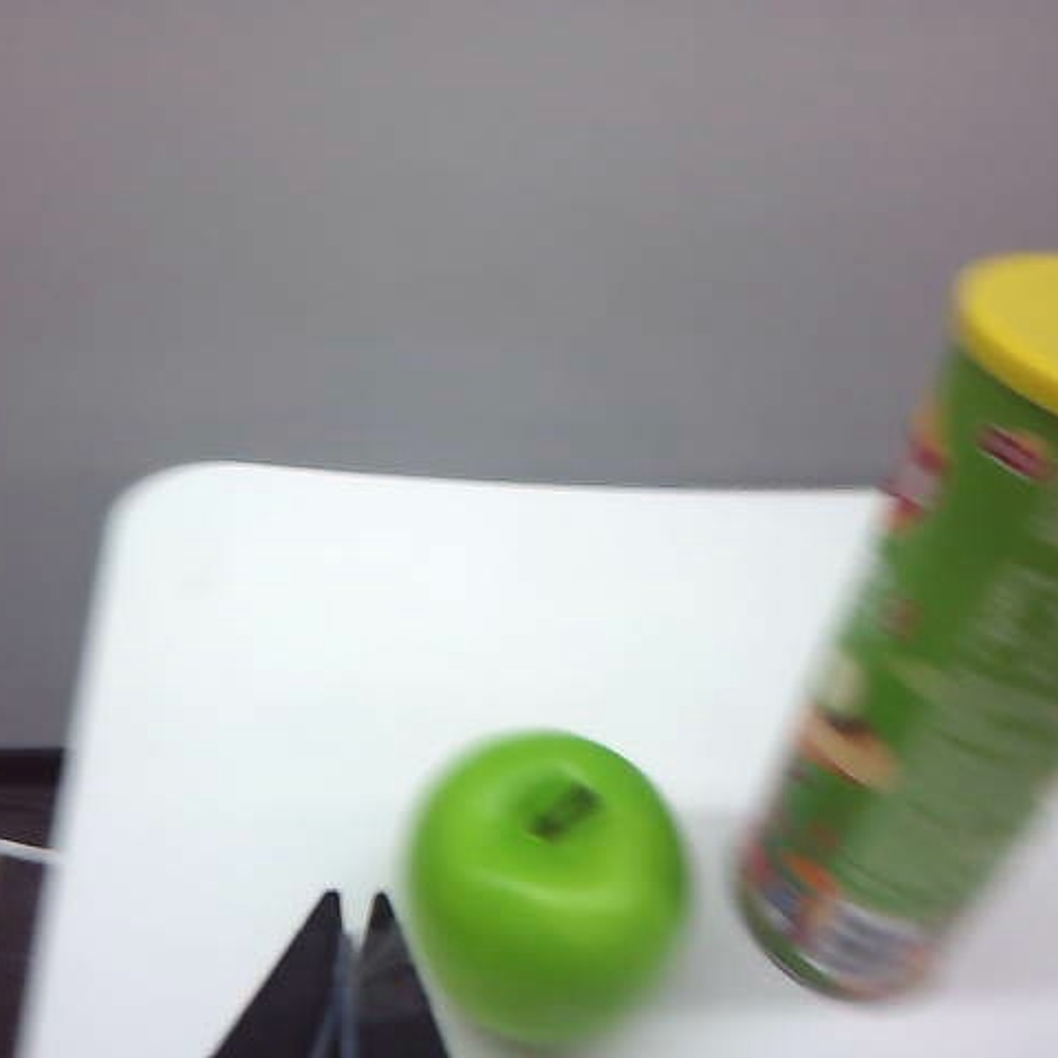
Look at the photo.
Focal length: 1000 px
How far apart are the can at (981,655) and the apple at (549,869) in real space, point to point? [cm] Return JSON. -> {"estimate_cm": 11.4}
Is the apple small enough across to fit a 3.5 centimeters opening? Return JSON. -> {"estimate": false}
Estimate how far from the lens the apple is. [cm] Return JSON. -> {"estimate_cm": 25.5}
